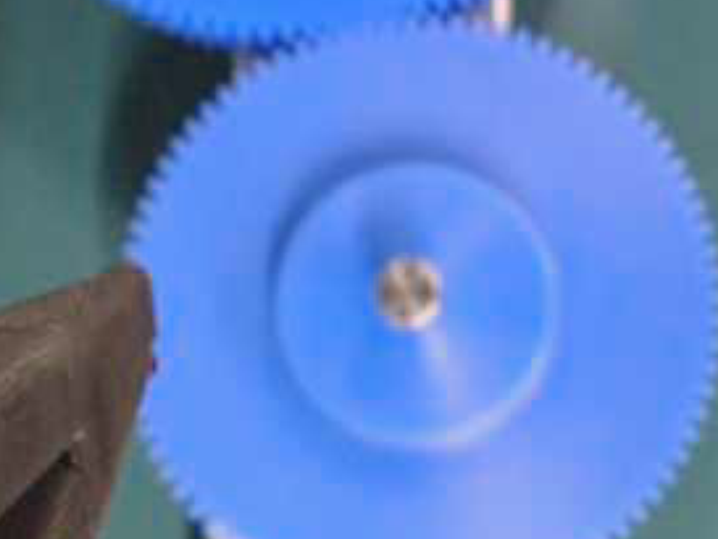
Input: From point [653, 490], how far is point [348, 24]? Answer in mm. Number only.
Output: 115
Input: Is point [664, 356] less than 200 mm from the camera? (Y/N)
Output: N
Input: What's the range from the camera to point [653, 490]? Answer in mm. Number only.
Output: 328
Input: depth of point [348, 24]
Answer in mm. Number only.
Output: 353
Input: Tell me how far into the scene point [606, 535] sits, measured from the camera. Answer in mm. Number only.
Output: 328
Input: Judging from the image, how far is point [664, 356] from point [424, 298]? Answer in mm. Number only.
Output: 53
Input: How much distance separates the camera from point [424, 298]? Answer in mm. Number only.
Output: 313
